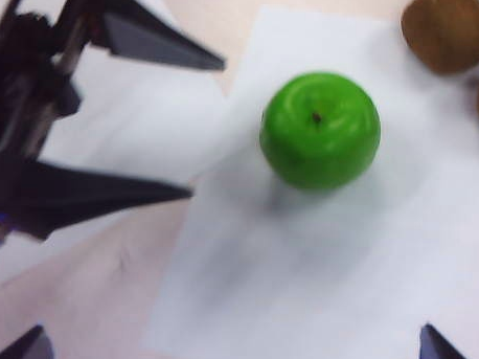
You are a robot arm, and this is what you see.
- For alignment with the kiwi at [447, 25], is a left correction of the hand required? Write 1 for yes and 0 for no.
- 0
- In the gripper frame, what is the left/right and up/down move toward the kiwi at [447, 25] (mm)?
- It's 124 mm to the right and 24 mm down in the gripper's frame.
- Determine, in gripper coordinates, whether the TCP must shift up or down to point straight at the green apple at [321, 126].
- You'd move down.
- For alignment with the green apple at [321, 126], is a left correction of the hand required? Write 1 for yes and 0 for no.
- 0
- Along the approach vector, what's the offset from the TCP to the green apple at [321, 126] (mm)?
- Looks like 193 mm.
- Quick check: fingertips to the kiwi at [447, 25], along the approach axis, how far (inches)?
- That'd be 10.9 in.
